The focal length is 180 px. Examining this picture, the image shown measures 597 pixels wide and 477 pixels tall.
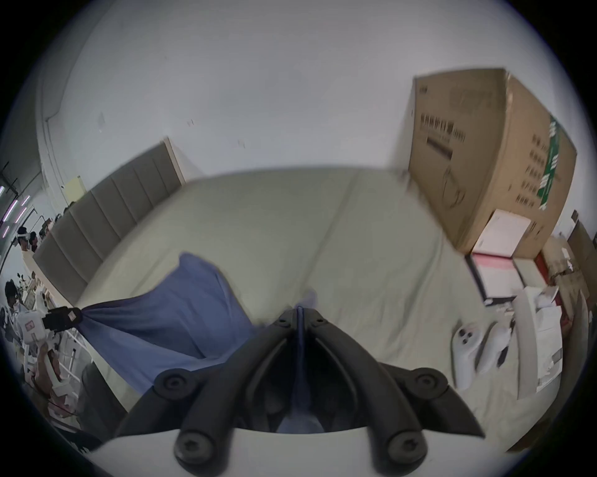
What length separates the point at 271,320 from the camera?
0.315 metres

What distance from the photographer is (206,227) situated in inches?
23.05

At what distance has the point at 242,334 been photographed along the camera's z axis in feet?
0.963

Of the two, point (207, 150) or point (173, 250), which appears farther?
point (207, 150)

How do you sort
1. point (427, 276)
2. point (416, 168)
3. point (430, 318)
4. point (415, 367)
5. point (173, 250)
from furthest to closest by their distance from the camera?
point (416, 168), point (173, 250), point (427, 276), point (430, 318), point (415, 367)

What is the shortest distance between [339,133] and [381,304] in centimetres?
80.3

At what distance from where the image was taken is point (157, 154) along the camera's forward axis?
0.845 m

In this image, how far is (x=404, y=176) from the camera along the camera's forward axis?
724 mm

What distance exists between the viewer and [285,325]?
90 mm

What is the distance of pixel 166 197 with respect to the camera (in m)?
0.976

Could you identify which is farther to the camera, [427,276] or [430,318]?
[427,276]

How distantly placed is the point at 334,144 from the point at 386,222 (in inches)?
21.68

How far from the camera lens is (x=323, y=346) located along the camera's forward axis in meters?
0.072

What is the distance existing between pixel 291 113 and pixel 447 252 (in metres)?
0.881

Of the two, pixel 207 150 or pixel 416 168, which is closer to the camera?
pixel 416 168

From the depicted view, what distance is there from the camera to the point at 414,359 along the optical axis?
217 millimetres

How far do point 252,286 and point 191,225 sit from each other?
425 mm

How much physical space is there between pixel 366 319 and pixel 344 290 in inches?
3.02

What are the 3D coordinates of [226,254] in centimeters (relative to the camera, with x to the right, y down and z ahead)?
(-20.3, 4.4, 46.8)

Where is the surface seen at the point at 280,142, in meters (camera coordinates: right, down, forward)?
(-0.094, -0.518, 0.860)

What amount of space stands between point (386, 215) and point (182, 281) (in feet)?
2.081

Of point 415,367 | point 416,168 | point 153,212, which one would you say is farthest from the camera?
point 153,212

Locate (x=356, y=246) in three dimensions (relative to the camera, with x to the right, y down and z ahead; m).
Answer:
(0.149, 0.020, 0.433)
